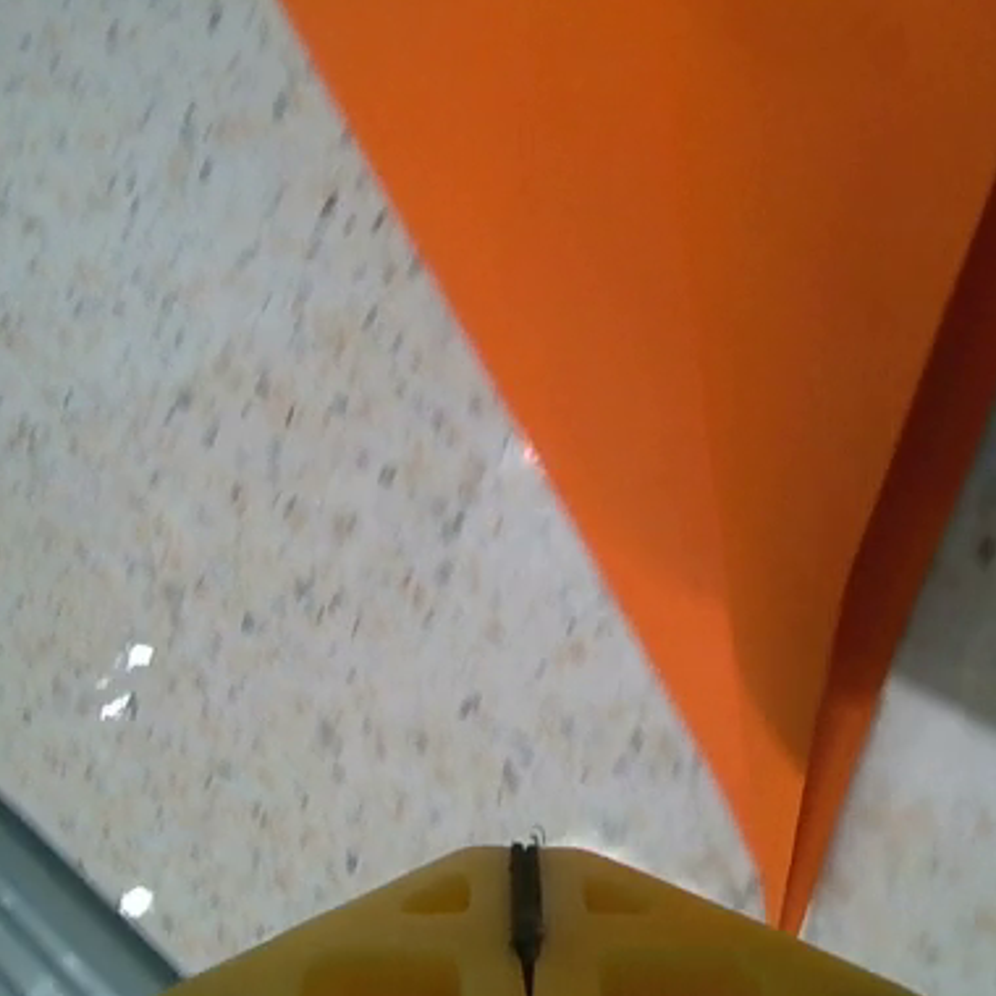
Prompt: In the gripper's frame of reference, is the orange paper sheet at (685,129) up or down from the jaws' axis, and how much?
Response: up 6.2 cm

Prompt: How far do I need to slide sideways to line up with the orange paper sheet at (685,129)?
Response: right 1.5 cm

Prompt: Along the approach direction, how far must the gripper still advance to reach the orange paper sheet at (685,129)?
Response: 4.1 cm

